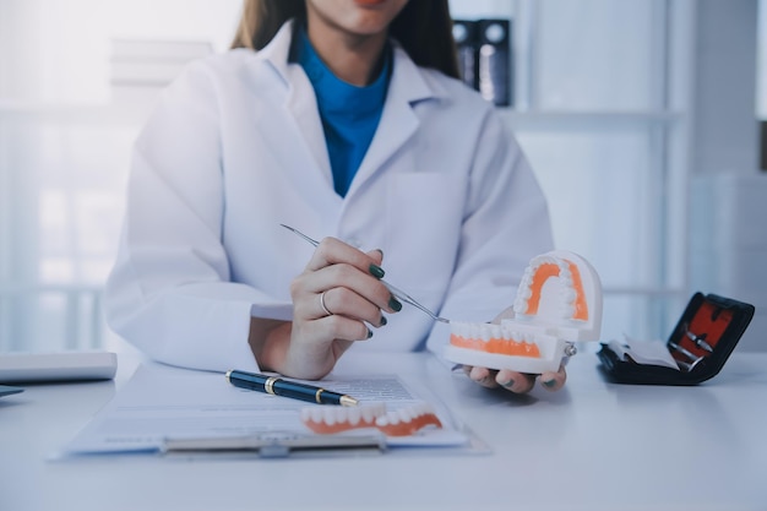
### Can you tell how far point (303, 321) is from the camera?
33.2 inches

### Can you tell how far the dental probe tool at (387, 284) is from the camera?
32.4 inches

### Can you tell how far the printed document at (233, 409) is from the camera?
28.3 inches

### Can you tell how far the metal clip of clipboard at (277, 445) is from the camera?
25.0 inches

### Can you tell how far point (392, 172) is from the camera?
46.5 inches

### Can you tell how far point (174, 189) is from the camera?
43.2 inches

